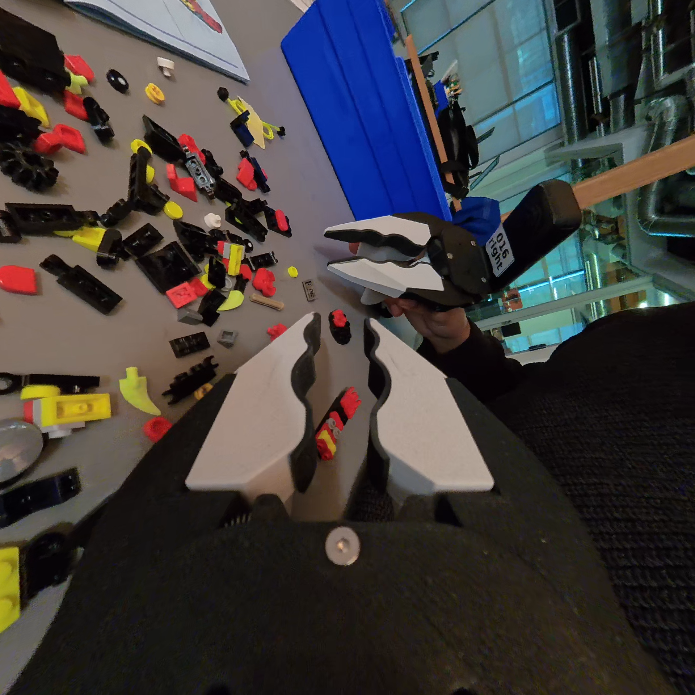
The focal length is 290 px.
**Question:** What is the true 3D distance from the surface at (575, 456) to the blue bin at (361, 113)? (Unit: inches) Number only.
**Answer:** 14.5

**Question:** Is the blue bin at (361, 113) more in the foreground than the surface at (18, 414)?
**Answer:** no

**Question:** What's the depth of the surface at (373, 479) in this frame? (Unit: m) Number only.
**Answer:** 0.226

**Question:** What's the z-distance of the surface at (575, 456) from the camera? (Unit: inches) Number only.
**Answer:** 7.1

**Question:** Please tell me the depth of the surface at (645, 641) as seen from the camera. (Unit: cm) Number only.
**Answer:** 11.3

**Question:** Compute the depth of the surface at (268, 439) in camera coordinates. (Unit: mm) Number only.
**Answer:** 74

